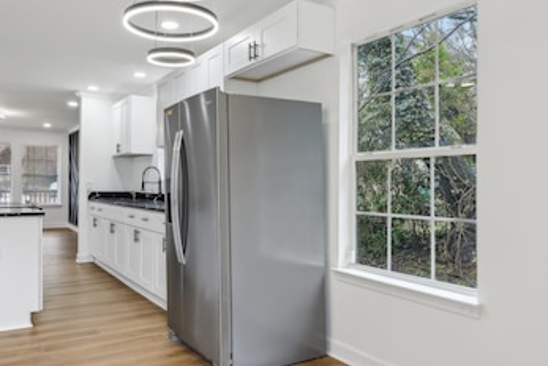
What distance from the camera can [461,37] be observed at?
2.63 metres

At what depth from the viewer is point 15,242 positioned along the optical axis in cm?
337

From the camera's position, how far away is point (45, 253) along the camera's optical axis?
703cm

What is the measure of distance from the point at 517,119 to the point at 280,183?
1369 mm

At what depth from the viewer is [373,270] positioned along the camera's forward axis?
3.04 m

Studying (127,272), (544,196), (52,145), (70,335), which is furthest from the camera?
(52,145)

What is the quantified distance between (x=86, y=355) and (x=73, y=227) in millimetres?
8321

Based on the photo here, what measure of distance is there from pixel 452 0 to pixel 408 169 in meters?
0.98

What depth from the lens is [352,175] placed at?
3164 millimetres

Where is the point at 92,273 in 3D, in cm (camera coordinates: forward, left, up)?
(560, 251, -125)

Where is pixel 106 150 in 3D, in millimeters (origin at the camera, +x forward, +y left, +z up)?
(6599, 2690, 512)

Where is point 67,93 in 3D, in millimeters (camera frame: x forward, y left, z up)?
(6524, 3308, 1417)

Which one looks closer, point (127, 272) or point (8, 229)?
point (8, 229)

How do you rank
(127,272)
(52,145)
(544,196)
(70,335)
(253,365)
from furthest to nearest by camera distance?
(52,145), (127,272), (70,335), (253,365), (544,196)

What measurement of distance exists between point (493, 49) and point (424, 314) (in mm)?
1466

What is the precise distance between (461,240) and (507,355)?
0.63 meters

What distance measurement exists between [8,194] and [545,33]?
36.8ft

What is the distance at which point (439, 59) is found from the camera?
2718mm

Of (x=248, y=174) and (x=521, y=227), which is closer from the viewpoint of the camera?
(x=521, y=227)

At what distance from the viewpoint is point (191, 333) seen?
3000 mm

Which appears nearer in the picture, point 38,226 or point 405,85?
point 405,85

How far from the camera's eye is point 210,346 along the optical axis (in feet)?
9.13

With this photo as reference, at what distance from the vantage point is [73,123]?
9.59 m
